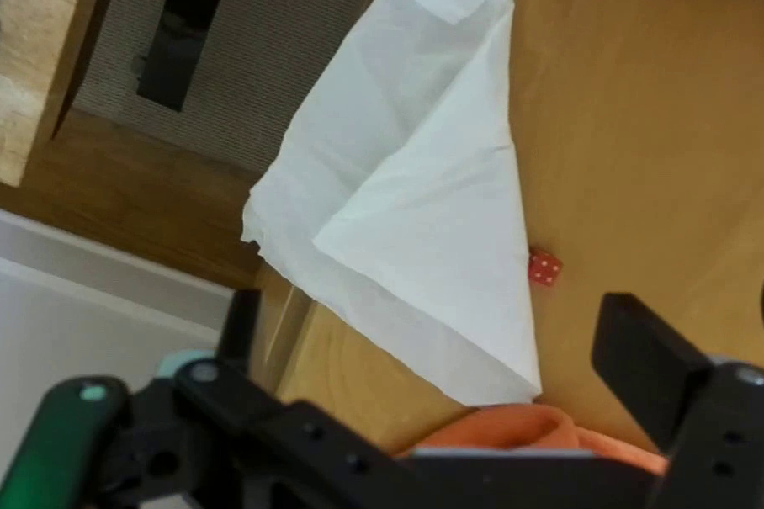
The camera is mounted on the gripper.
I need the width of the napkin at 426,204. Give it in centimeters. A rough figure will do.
14 cm

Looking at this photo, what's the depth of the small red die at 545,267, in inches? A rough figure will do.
13 in

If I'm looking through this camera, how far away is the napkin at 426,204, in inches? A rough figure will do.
12 in

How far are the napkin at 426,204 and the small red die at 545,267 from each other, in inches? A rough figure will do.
3 in

